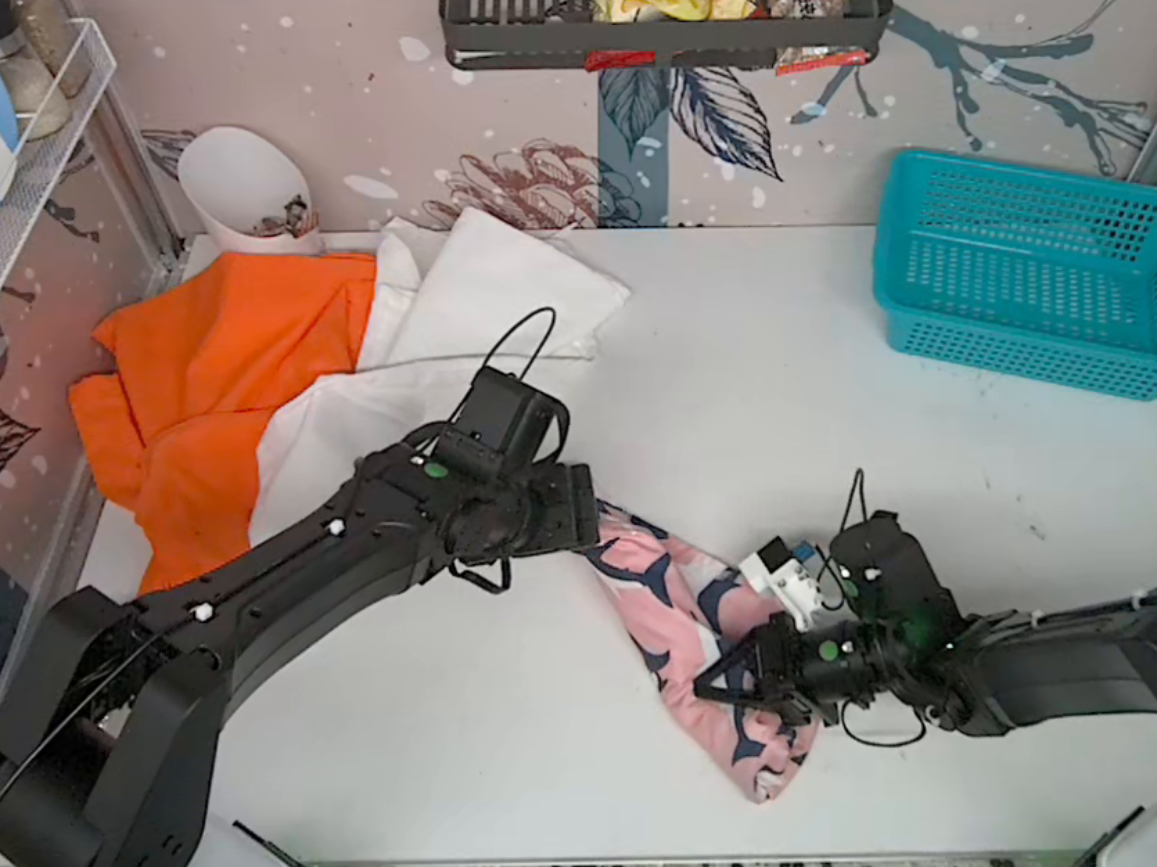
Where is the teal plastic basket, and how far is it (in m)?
(1106, 290), 1.174 m
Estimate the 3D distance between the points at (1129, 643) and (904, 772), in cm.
40.4
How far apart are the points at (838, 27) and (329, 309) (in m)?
0.599
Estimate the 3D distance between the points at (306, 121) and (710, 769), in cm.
80.2
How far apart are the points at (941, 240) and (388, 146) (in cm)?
67.5
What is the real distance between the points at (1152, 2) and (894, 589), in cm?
74.1
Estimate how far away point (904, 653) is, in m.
0.743
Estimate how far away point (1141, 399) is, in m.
1.058
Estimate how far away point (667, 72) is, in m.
1.142
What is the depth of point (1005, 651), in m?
0.642
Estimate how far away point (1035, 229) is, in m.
1.189
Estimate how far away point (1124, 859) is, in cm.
62.5
